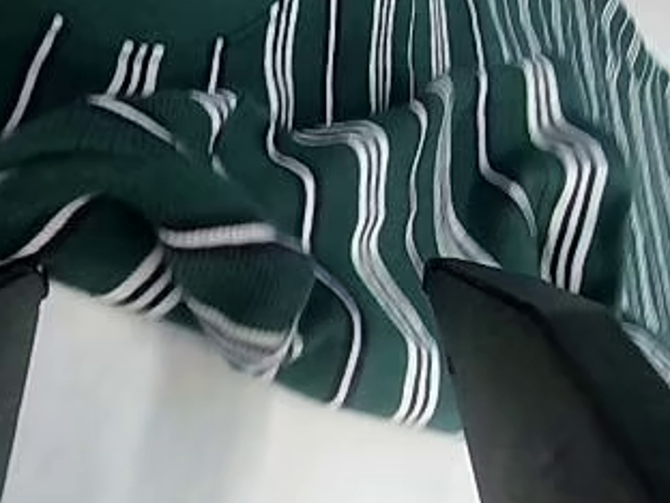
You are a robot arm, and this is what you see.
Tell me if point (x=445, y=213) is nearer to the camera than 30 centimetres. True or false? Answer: True.
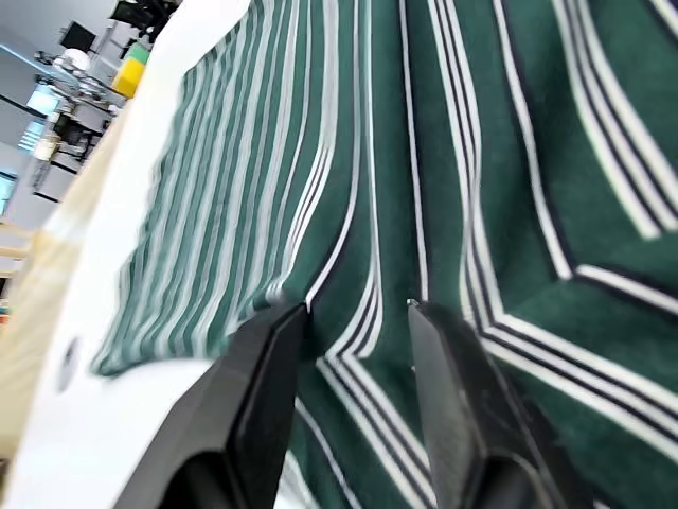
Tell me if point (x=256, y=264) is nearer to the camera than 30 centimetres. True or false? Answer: True.
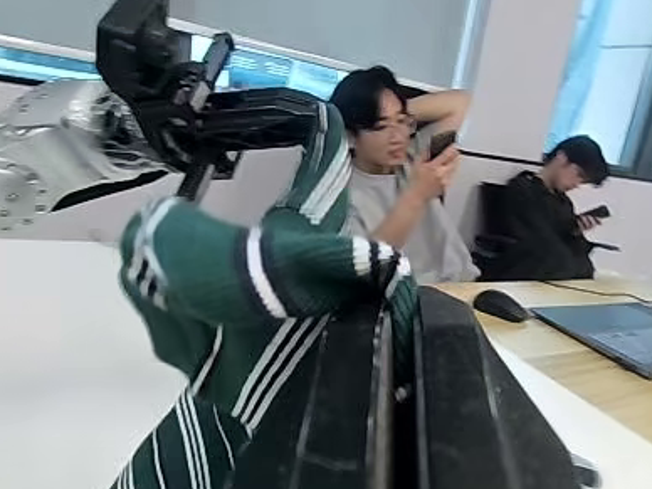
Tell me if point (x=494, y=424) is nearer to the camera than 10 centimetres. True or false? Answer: True.
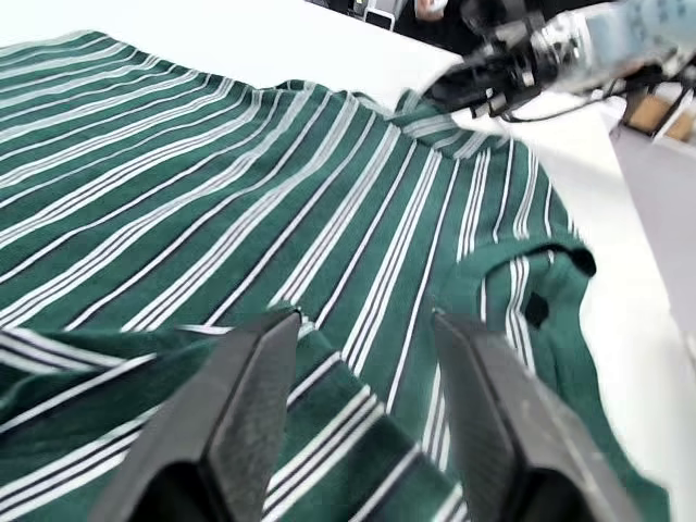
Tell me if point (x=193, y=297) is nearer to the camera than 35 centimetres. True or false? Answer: True.
